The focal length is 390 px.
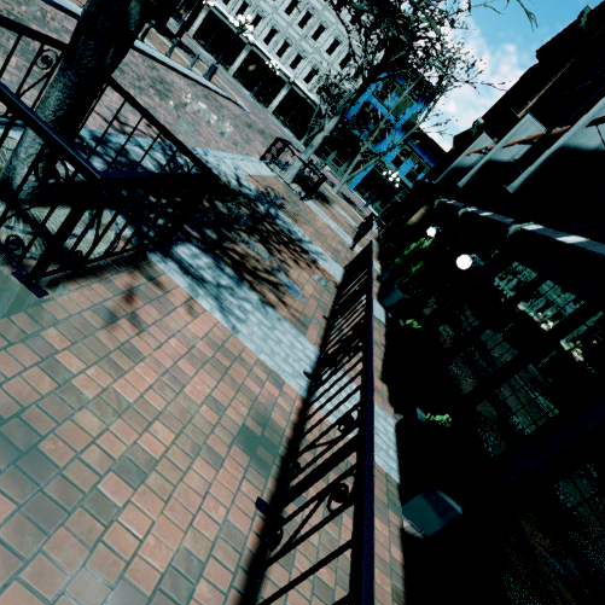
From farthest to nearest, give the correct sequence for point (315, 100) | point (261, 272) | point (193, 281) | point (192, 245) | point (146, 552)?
point (315, 100), point (261, 272), point (192, 245), point (193, 281), point (146, 552)

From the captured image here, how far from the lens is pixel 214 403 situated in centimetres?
336

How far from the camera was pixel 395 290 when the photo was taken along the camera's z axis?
393 inches

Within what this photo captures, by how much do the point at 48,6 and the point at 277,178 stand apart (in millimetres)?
7301

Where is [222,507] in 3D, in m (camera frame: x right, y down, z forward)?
(-0.54, 1.38, 2.72)

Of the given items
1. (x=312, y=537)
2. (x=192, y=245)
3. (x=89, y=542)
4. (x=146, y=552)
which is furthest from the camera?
(x=192, y=245)

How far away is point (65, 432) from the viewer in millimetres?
2333

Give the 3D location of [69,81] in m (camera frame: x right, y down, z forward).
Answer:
(-1.71, -1.63, 2.77)

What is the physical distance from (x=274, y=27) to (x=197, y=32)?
738cm

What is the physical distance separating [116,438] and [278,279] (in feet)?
13.8

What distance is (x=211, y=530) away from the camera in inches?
100

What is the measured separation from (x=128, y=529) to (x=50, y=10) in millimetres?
11723

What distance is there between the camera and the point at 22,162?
3151 millimetres

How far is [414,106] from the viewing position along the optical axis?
33.0 meters

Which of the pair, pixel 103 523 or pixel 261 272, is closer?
pixel 103 523

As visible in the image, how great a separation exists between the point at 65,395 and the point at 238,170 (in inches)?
332

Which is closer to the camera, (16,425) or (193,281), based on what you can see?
(16,425)

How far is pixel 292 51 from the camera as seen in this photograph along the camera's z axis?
3347 centimetres

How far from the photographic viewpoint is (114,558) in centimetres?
208

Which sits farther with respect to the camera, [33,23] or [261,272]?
[33,23]

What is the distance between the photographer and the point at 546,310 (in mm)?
5912

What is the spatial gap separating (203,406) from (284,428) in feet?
3.00

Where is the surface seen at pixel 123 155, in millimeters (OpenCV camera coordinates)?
(-2624, -2182, 5596)
